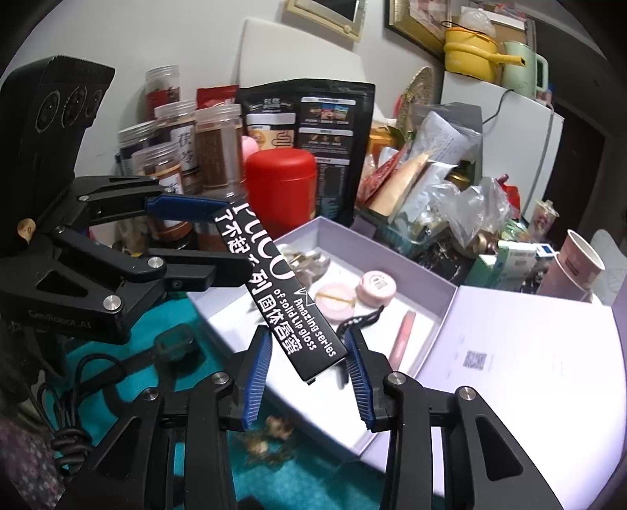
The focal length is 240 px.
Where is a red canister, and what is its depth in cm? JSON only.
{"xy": [280, 177], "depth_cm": 28.8}
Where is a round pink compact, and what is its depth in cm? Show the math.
Location: (375, 289)
Endpoints: (360, 281), (393, 298)
Size in pixels = sqrt((393 - 360)^2 + (298 - 281)^2) = 37 px
Actual size ≈ 4.8 cm
Depth = focal length * actual size / size in pixels = 240 * 4.8 / 37 = 31.1 cm
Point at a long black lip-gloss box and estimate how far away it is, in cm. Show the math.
Location: (274, 290)
Endpoints: (255, 303), (297, 277)
Size in pixels = sqrt((297 - 255)^2 + (303 - 277)^2) = 49 px
Actual size ≈ 2.5 cm
Depth = focal length * actual size / size in pixels = 240 * 2.5 / 49 = 12.2 cm
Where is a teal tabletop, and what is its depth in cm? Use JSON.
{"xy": [321, 471], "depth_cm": 15.5}
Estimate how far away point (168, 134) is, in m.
0.233
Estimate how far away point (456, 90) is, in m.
0.605
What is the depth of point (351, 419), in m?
0.193
